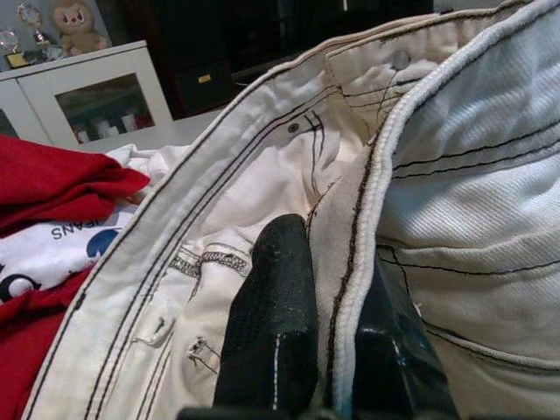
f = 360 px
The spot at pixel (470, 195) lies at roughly three inches from the camera.
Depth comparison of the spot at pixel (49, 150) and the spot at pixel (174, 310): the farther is the spot at pixel (49, 150).
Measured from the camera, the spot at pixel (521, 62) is three inches away.
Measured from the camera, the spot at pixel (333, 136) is eight inches away.
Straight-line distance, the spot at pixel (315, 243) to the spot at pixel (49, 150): ten inches.
